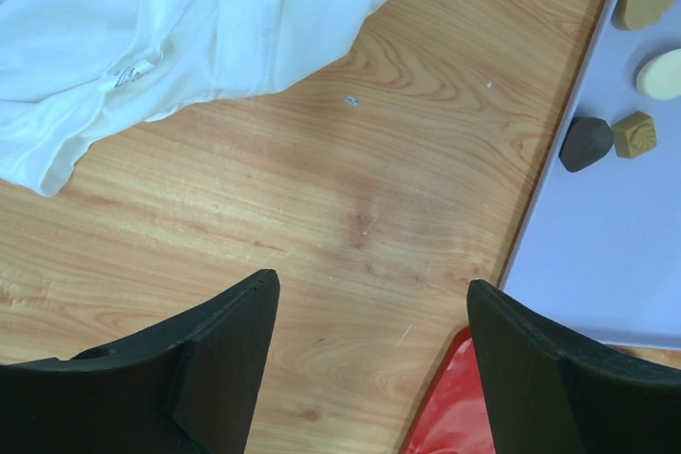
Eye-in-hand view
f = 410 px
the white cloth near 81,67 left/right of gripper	left
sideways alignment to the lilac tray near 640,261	right 20.4 centimeters
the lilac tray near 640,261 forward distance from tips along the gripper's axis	10.7 centimeters
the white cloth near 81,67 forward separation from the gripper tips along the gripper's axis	10.4 centimeters
